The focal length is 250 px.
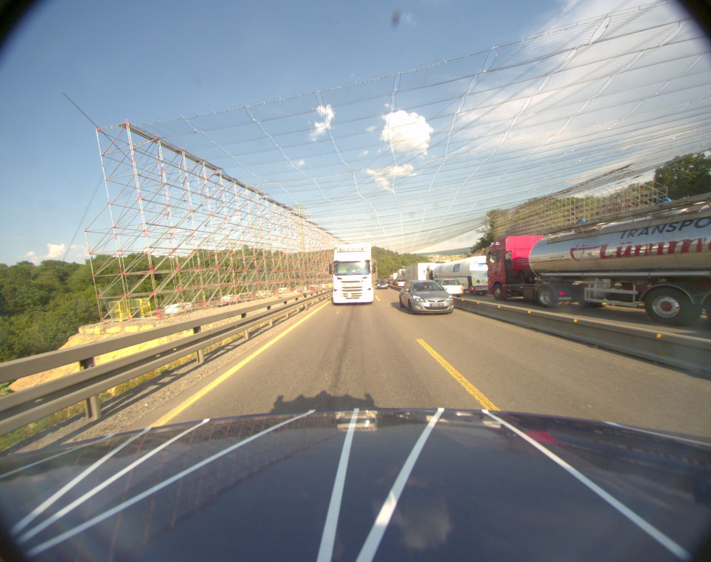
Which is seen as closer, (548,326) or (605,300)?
(548,326)

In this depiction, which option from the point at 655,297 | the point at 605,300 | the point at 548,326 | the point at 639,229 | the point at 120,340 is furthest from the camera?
the point at 120,340

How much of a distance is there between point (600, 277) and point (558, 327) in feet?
16.5

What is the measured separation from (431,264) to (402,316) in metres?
29.3

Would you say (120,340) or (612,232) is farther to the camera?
(120,340)

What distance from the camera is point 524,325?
7.32 metres

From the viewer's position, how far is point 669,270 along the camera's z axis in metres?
7.05

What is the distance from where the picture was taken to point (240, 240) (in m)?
33.4

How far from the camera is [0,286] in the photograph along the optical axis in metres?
62.1

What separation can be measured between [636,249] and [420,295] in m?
6.98

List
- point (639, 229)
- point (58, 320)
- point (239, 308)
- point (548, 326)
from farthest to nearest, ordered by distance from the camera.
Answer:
1. point (58, 320)
2. point (239, 308)
3. point (639, 229)
4. point (548, 326)

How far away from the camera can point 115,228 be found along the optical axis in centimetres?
2136

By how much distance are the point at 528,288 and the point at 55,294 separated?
110 metres

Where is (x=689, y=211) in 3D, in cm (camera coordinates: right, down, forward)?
(927, -200, 695)

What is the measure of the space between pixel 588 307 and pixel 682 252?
525 cm

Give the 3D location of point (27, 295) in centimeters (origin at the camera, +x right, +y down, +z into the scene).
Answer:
(-8339, 305, 6324)

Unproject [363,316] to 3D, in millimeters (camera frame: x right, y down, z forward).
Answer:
(266, 1467, 11078)

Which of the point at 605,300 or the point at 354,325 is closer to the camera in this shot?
the point at 354,325

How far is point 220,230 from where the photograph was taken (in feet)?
111

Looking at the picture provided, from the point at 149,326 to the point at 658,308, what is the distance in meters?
27.4

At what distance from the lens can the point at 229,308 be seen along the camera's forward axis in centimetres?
2495

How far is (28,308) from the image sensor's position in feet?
211

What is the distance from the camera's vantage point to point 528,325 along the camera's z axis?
23.3 feet
